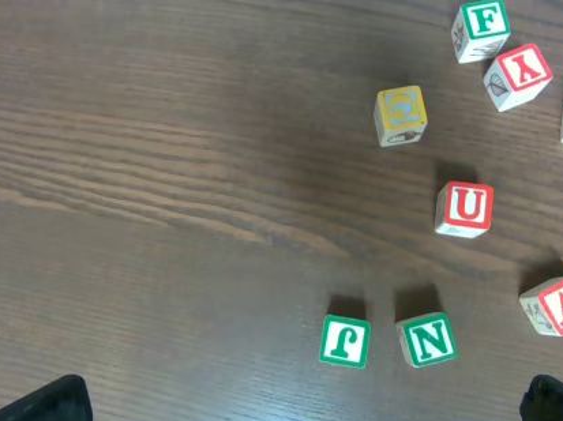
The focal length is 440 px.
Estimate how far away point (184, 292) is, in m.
0.330
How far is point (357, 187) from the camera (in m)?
0.334
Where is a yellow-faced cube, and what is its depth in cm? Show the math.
Location: (400, 108)
Edge pixels: (396, 89), (404, 142)
Size in the image = sqrt((404 - 396)**2 + (142 - 89)**2) = 54 px
Actual size ~ 3.7 cm
Distance from the camera = focal length * actual size / size in the image = 440 * 3.7 / 54 = 30.1 cm
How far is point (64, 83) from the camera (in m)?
0.365
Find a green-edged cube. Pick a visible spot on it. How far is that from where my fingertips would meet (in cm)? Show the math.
Where the fingertips would meet: pixel (297, 402), depth ~ 9.5 cm
Green-edged cube: pixel (345, 331), depth ~ 28.7 cm
Ahead = object depth - fingertip depth = 28.7 - 9.5 = 19.2 cm
Right of the fingertips ~ 2.9 cm
Down from the fingertips ~ 2.2 cm
Distance = sqrt(ahead**2 + right**2 + down**2) = sqrt(19.2**2 + 2.9**2 + 2.2**2) = 19.5 cm
